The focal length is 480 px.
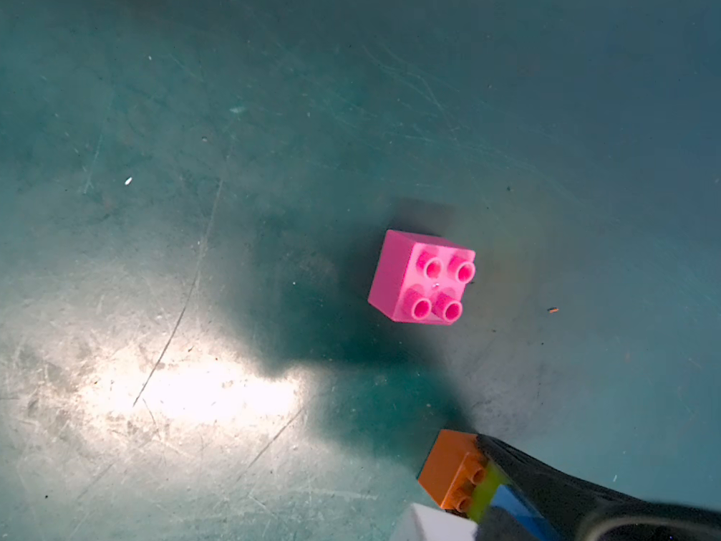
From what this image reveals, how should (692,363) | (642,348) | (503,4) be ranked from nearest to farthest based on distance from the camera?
(503,4) < (642,348) < (692,363)

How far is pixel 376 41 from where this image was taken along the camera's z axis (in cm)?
17.9

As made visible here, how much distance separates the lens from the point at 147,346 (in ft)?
0.574

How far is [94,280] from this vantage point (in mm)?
155

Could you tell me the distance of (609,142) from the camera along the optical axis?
262mm

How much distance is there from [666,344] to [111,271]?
0.335m

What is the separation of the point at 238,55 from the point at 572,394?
0.881 feet

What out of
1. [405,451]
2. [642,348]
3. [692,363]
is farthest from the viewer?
[692,363]

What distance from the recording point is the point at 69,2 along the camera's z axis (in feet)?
0.396

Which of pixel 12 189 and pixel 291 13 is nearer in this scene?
pixel 12 189

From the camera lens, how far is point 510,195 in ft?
0.795

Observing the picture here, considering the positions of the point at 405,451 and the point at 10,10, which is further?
the point at 405,451

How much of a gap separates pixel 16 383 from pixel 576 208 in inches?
10.26

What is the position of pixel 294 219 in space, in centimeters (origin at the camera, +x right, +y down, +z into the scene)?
(-2.7, -1.9, 18.8)

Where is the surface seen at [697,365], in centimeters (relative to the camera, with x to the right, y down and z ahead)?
(20.7, 5.3, 38.4)

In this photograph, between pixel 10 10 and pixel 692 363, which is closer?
pixel 10 10

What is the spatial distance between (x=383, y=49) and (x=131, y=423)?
0.169 meters

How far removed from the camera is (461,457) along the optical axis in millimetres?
265

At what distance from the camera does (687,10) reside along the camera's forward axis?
254 mm

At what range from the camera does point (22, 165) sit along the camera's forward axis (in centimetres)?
12.9

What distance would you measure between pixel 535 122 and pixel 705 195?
13.7 centimetres

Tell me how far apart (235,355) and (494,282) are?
132 millimetres

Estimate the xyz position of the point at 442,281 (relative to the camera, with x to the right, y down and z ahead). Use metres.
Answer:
(0.031, 0.003, 0.214)
